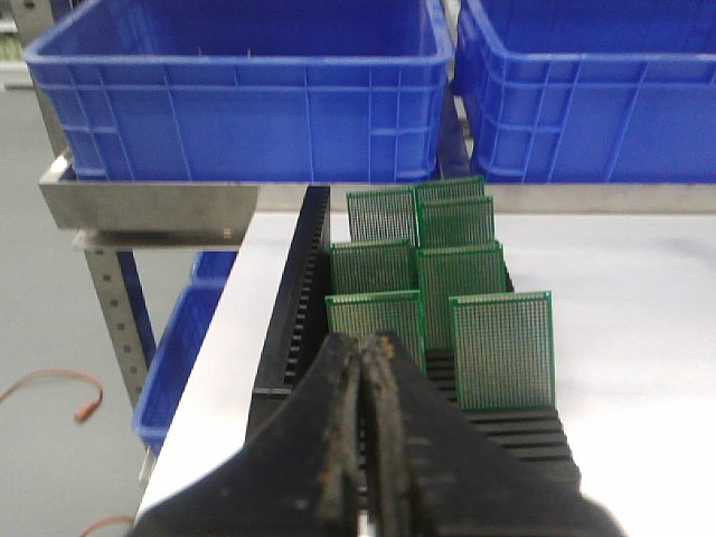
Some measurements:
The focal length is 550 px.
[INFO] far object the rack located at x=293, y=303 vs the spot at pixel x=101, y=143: spot at pixel x=101, y=143
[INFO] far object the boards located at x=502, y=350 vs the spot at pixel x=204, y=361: spot at pixel x=204, y=361
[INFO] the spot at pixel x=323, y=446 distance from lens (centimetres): 7
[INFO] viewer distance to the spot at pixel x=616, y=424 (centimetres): 38
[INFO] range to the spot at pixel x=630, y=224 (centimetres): 61
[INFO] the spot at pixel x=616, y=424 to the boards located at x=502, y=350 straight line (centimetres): 11
